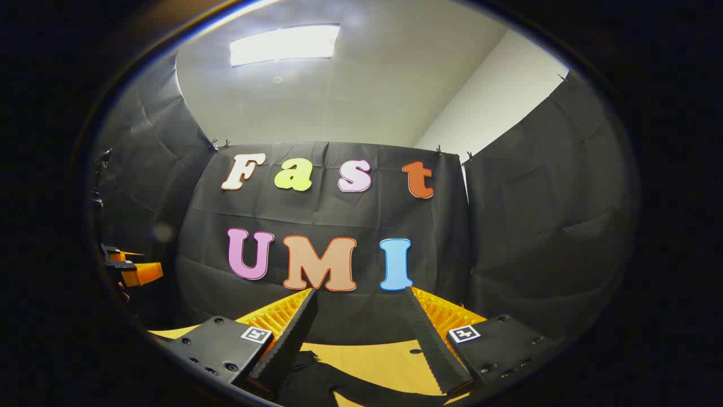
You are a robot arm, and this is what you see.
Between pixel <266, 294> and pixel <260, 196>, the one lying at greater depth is pixel <260, 196>.
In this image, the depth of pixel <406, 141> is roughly 2.540 m.
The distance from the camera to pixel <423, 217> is 0.959 m.
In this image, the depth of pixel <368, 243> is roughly 0.877 m.
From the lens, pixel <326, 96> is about 1.721 m away.
